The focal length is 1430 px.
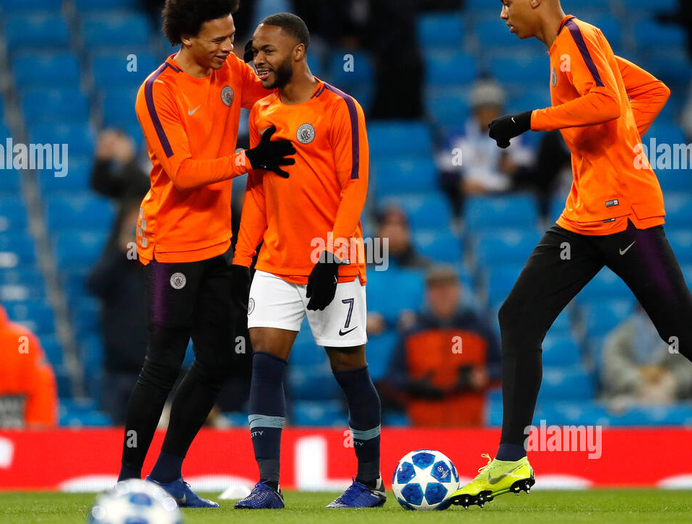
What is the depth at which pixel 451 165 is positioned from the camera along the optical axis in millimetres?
12646

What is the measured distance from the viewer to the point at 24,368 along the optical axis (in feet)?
32.1

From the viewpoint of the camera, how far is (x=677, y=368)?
10904 mm

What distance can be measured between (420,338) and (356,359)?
130 inches

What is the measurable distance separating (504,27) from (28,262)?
18.2 feet

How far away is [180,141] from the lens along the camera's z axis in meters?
6.46

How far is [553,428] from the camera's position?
9932 mm

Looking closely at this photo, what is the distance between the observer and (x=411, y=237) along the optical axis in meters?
12.5

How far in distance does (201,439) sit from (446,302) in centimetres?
200

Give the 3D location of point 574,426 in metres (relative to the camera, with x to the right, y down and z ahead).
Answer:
(1.64, 1.18, 10.20)

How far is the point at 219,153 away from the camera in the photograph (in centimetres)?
674

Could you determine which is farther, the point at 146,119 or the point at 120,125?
the point at 120,125

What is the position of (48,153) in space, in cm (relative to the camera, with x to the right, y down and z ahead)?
(-271, -99, 1307)

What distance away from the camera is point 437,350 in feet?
32.2

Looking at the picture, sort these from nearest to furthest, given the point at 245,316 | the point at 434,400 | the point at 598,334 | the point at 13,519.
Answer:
the point at 13,519 → the point at 245,316 → the point at 434,400 → the point at 598,334

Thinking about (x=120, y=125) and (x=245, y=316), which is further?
(x=120, y=125)

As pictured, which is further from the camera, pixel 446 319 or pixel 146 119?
pixel 446 319

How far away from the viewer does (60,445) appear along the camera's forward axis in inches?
357

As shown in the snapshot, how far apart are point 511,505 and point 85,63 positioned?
844cm

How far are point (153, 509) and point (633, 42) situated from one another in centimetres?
1089

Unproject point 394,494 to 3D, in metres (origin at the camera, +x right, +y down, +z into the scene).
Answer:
(0.25, 1.23, 7.52)

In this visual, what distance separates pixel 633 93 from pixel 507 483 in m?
1.95

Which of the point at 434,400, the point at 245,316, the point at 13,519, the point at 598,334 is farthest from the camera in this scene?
the point at 598,334
